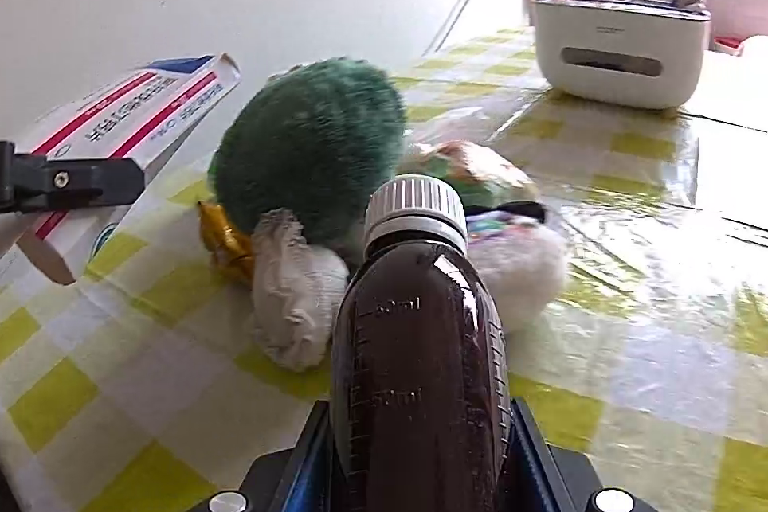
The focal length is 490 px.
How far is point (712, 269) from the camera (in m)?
0.259
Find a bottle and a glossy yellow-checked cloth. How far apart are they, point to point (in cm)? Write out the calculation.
Bottle: pixel (422, 488), depth ~ 8.6 cm
Glossy yellow-checked cloth: pixel (131, 394), depth ~ 22.0 cm
Difference across the image ~ 15.3 cm
Depth difference = 22.0 - 8.6 = 13.4 cm
Straight-line distance = sqrt(difference across the image**2 + depth difference**2) = sqrt(15.3**2 + 13.4**2) = 20.3 cm
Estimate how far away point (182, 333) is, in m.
0.257
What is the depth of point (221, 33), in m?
0.652
